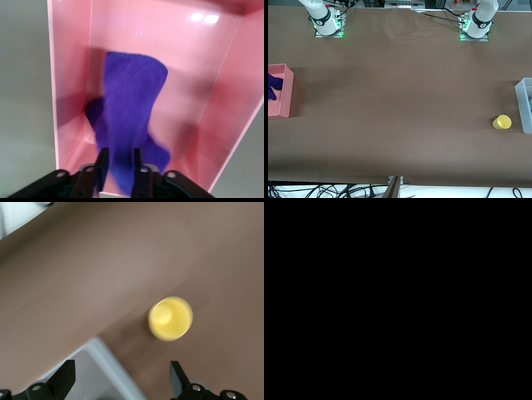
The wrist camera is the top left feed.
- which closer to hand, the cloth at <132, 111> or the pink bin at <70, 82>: the cloth
